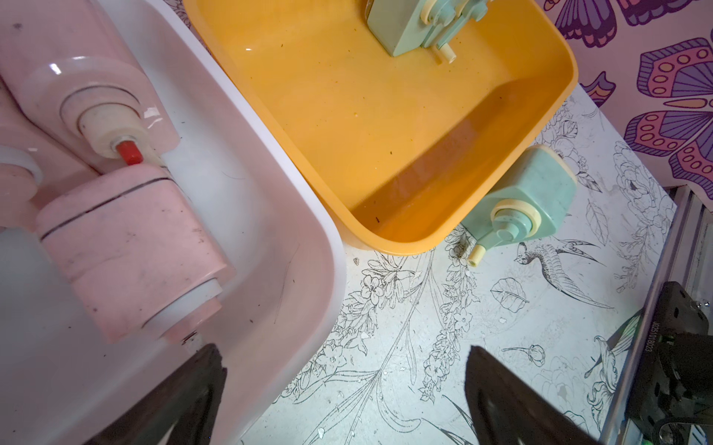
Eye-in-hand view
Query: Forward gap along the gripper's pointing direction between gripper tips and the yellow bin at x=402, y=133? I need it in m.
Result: 0.214 meters
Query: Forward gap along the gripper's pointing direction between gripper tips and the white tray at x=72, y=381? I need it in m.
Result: 0.029 meters
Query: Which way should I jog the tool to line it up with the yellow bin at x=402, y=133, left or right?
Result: right
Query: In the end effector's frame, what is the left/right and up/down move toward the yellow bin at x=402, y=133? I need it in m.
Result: right 0.062 meters and up 0.043 meters
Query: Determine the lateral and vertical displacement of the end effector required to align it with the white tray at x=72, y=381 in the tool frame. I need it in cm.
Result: left 16.2 centimeters and down 6.1 centimeters
